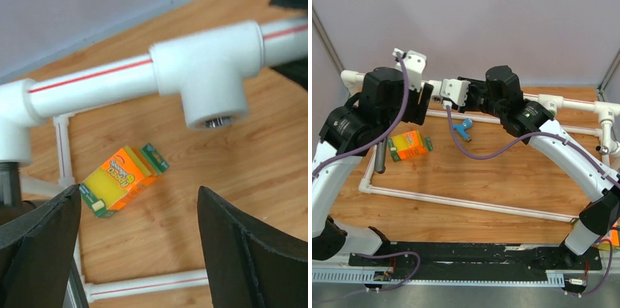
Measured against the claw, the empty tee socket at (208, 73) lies right.
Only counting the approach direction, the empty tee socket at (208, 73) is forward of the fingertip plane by 6 cm.
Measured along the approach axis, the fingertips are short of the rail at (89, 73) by 7 cm.
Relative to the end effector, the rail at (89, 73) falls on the left.
